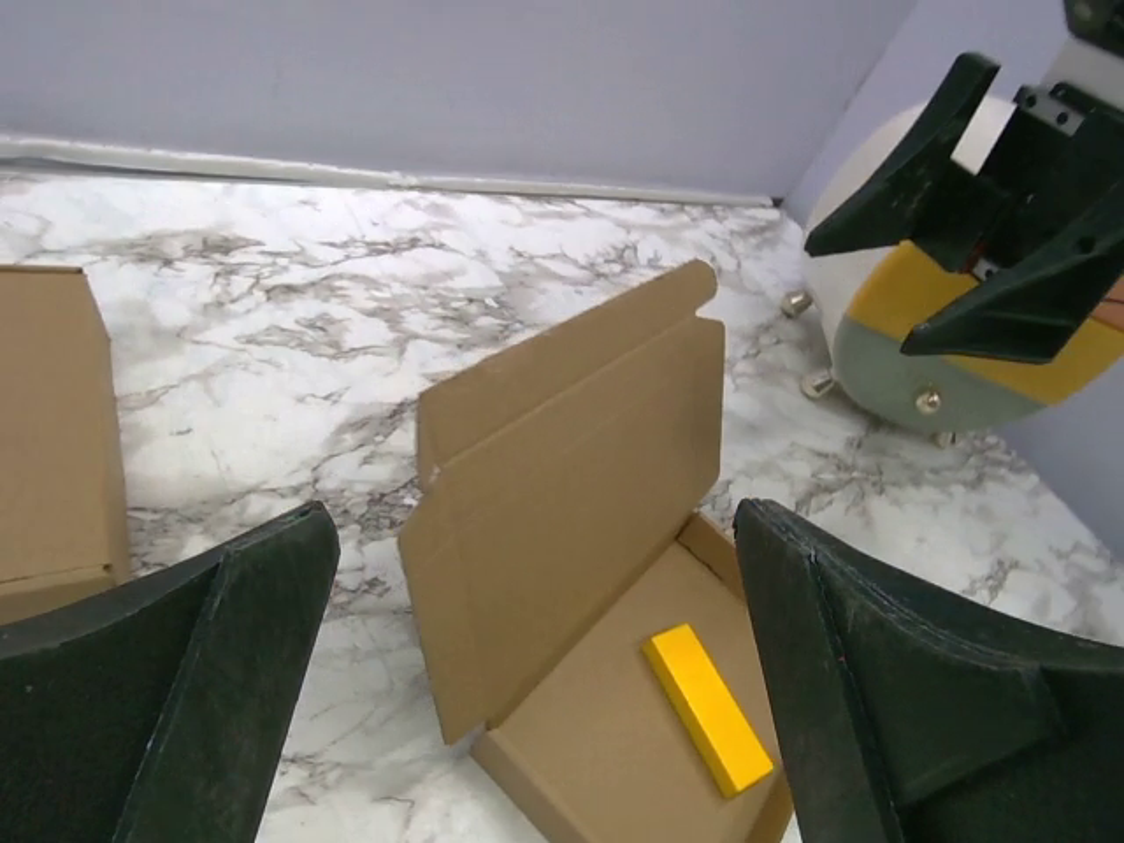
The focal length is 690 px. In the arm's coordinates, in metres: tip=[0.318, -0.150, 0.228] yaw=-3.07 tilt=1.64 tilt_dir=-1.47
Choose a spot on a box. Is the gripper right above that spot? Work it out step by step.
Box: pixel (555, 543)
Spot straight below the gripper: (363, 801)
Gap right in the image ≈ 0.055 m
Gap up in the image ≈ 0.090 m
Image right, in the arm's axes = (cos(yaw), sin(yaw)) = (cos(-3.07), sin(-3.07)) = (-0.997, -0.072)
Image up, in the arm's axes = (-sin(yaw), cos(yaw)) = (0.072, -0.997)
Move = gap right × image right + gap up × image up = 0.055 × (-0.997, -0.072) + 0.090 × (0.072, -0.997) = (-0.048, -0.094) m
New position = tip + move = (0.318, -0.150) + (-0.048, -0.094) = (0.270, -0.244) m
Distance to move = √((-0.048)² + (-0.094)²) = 0.106 m
Lined up (within 0.02 m)? 0.106 ≥ 0.02, so no
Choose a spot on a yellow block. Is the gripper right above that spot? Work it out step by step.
Yellow block: pixel (720, 729)
Spot straight below the gripper: (363, 801)
Gap right in the image ≈ 0.175 m
Gap up in the image ≈ 0.047 m
Image right, in the arm's axes = (cos(yaw), sin(yaw)) = (cos(-3.07), sin(-3.07)) = (-0.997, -0.072)
Image up, in the arm's axes = (-sin(yaw), cos(yaw)) = (0.072, -0.997)
Move = gap right × image right + gap up × image up = 0.175 × (-0.997, -0.072) + 0.047 × (0.072, -0.997) = (-0.171, -0.059) m
New position = tip + move = (0.318, -0.150) + (-0.171, -0.059) = (0.147, -0.209) m
Distance to move = √((-0.171)² + (-0.059)²) = 0.181 m
Lined up (within 0.02 m)? 0.181 ≥ 0.02, so no
